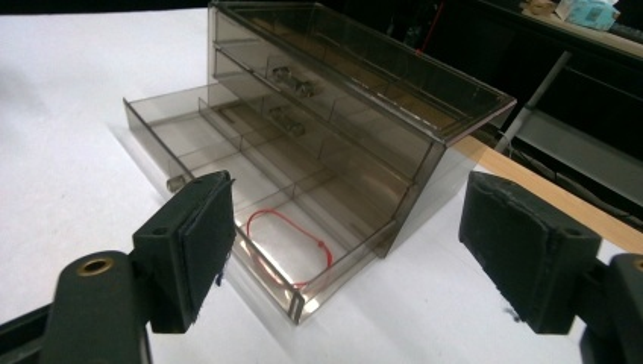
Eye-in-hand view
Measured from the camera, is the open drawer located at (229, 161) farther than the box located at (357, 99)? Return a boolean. true
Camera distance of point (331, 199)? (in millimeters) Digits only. 254
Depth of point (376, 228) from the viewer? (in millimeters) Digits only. 232
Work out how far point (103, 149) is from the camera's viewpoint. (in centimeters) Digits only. 26.4
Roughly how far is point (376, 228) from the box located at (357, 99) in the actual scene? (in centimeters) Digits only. 9.0
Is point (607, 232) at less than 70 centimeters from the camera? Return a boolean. true
